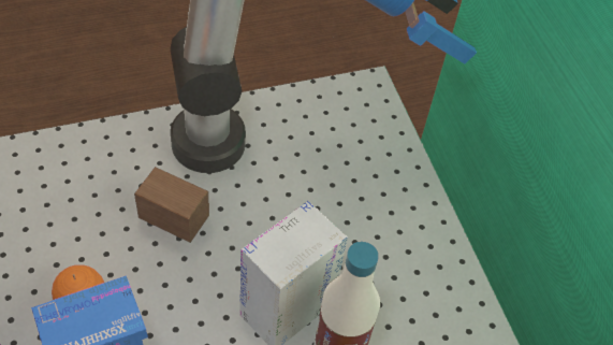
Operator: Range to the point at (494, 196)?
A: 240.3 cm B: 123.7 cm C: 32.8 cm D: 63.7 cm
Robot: B
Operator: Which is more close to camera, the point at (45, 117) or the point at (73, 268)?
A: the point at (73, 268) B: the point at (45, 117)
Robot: A
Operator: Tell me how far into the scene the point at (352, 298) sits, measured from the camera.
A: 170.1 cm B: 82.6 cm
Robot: B
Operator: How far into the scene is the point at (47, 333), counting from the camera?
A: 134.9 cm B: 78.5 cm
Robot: B
